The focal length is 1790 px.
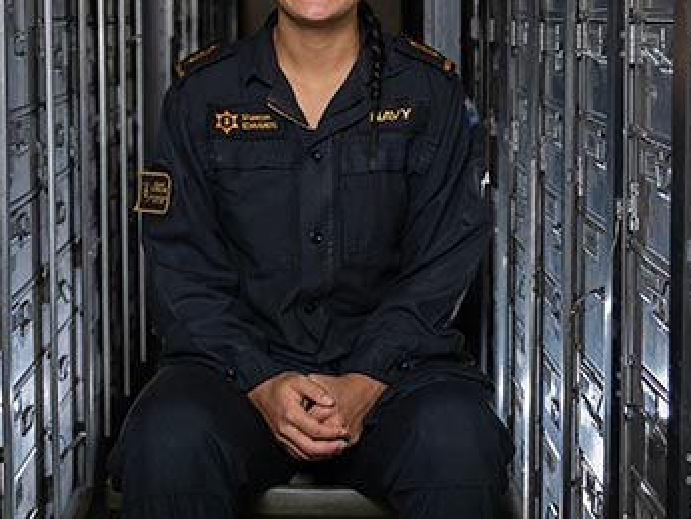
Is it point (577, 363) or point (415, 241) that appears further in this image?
point (577, 363)

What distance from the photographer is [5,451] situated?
437cm

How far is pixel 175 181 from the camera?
11.7ft

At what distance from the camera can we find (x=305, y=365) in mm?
3549

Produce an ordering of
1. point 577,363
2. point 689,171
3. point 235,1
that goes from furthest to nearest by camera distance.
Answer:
point 235,1, point 577,363, point 689,171

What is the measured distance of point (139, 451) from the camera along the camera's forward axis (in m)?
3.14

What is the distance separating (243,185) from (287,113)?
0.17 metres

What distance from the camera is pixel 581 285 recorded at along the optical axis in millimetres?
4396

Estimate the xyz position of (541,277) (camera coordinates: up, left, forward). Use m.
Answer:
(-0.05, -0.56, 5.11)

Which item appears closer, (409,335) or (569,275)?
(409,335)

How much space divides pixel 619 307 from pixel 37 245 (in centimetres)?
187

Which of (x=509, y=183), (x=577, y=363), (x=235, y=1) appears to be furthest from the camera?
(x=235, y=1)

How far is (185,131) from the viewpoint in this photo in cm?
360

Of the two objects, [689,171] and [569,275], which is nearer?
[689,171]

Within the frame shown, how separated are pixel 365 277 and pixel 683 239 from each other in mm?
705

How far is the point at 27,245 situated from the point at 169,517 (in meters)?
1.88

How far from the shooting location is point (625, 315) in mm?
3839

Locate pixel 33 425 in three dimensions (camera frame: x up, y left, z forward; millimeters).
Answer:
(-462, 869, 4962)

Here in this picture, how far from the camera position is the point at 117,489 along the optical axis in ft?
10.9

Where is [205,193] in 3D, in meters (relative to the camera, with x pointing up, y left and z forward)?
(0.13, 0.28, 3.58)

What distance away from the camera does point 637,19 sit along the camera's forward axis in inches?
144

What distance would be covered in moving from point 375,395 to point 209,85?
731 mm

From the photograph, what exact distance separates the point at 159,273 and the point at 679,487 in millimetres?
1084
